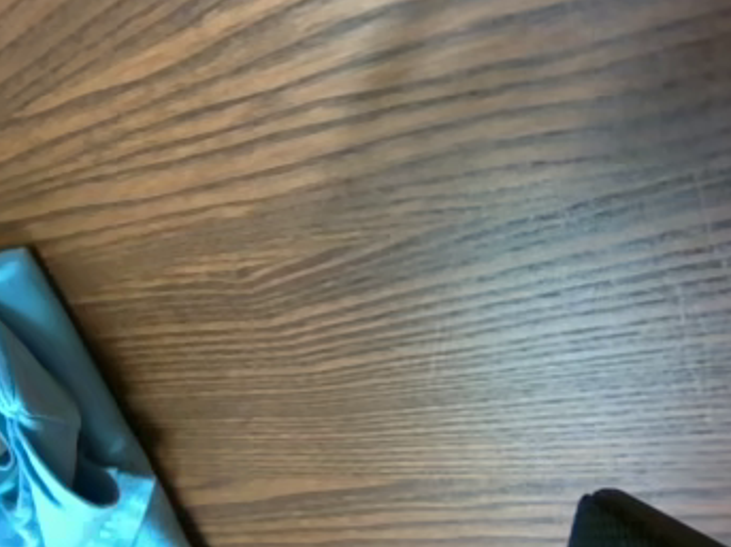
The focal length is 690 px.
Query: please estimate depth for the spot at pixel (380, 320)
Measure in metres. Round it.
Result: 0.21 m
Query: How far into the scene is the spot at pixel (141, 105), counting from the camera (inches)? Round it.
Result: 8 in
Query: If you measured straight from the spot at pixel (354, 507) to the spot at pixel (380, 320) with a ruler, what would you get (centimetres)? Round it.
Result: 9 cm
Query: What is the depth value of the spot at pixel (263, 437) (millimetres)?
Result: 257 mm
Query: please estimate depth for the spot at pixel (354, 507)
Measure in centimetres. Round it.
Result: 26 cm
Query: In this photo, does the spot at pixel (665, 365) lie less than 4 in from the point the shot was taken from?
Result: no
